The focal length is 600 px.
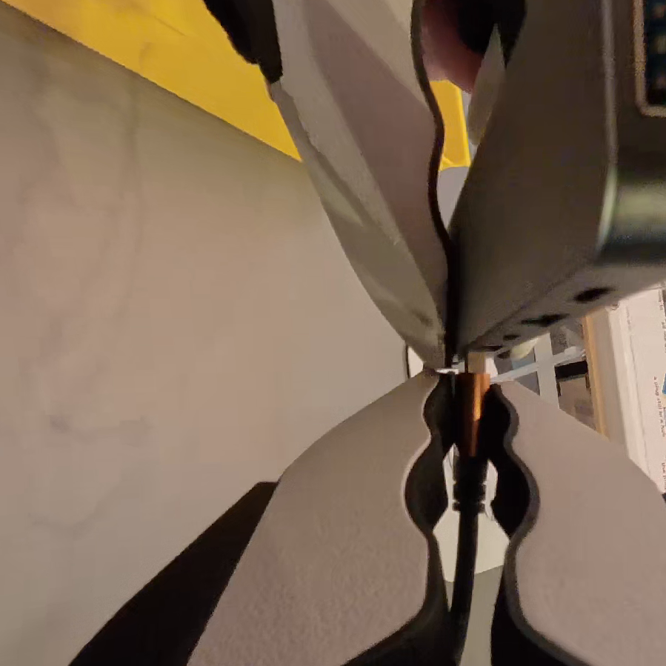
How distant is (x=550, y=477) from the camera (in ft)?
0.286

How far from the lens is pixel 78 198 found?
356mm

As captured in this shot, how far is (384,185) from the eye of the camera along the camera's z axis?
4.20 inches

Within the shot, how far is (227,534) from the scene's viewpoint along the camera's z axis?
0.283ft

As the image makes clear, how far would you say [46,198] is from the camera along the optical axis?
13.52 inches

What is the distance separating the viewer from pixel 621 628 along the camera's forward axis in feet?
0.197

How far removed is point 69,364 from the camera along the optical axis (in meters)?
0.323
